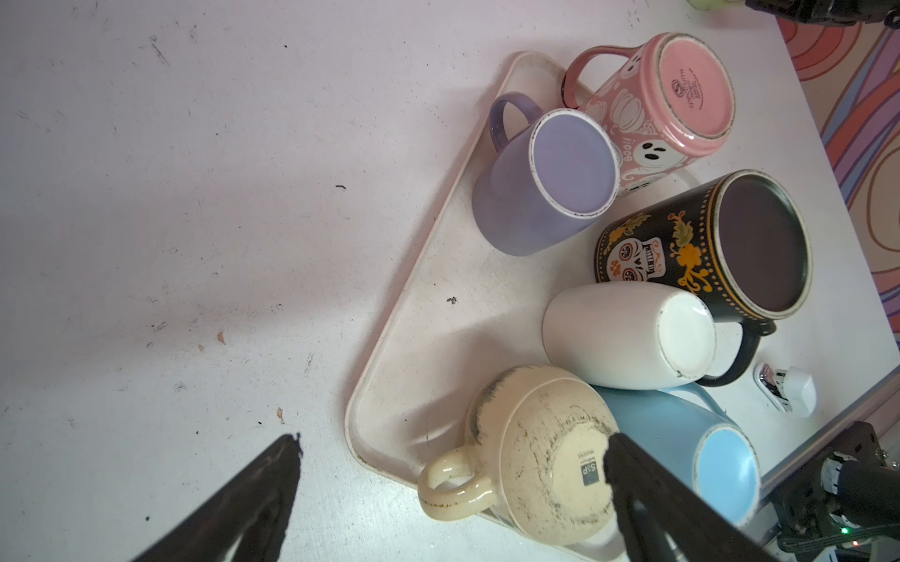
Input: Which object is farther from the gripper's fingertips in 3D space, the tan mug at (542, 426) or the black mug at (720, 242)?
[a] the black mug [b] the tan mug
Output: a
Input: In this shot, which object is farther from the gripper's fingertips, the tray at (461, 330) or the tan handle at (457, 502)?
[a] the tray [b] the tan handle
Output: a
